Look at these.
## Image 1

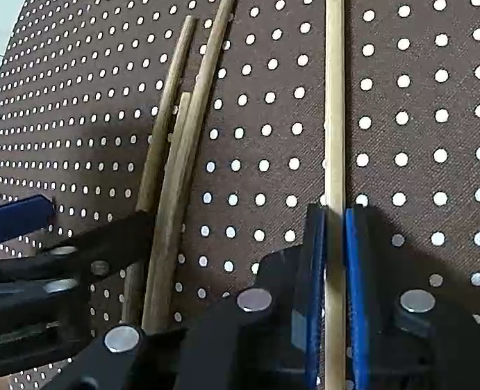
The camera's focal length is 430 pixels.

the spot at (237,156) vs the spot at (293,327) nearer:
The spot at (293,327)
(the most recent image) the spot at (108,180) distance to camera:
8 inches
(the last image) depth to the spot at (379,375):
3 inches
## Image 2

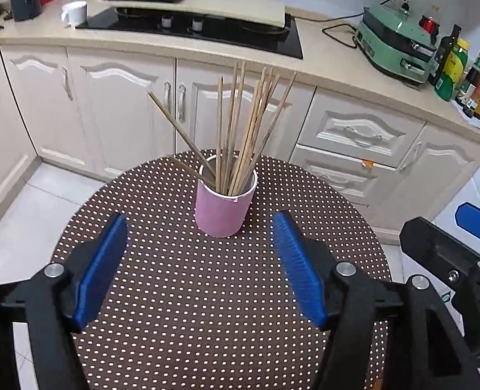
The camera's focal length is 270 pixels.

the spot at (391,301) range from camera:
3 inches
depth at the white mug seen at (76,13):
25 inches
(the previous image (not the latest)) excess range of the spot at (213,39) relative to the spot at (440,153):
2 inches
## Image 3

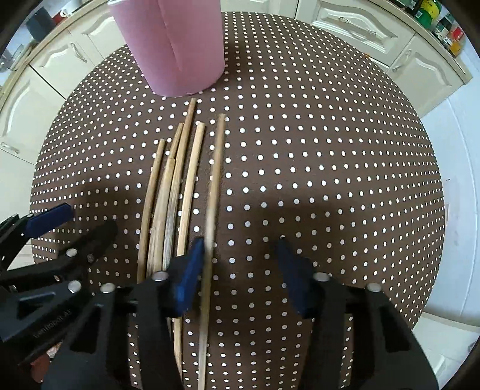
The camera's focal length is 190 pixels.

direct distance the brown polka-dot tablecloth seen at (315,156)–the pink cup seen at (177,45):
5 inches
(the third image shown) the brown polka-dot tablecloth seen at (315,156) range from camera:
5 inches
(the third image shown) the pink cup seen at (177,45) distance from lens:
3 inches
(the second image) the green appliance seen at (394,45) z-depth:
26 inches
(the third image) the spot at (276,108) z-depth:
5 inches
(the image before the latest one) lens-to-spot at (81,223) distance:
15 inches
